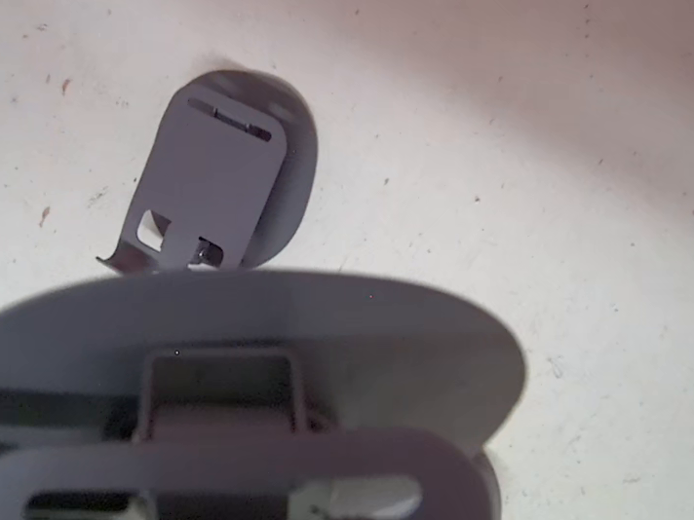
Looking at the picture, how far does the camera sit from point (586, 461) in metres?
0.256

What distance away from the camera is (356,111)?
0.932 feet

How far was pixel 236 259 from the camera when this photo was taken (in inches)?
10.78

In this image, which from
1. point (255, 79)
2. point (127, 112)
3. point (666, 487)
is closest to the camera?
point (666, 487)

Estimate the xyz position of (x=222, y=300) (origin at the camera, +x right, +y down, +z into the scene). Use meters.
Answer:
(-0.016, 0.005, 0.078)

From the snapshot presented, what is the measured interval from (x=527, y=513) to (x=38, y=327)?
22.7 cm

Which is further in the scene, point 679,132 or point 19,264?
point 19,264

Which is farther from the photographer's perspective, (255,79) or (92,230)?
(92,230)

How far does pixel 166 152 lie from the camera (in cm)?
28.0

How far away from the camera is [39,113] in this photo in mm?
330

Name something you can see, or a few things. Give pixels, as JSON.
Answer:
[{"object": "disc", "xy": [223, 325]}]

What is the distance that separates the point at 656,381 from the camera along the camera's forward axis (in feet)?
0.825

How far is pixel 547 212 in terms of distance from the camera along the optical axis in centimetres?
26.3

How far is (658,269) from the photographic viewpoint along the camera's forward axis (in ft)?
0.831

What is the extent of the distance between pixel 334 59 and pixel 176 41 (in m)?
0.081

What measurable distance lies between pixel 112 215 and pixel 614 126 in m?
0.221

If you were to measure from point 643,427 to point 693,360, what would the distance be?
0.027m

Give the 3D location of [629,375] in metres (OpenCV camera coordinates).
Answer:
(0.097, 0.039, 0.254)
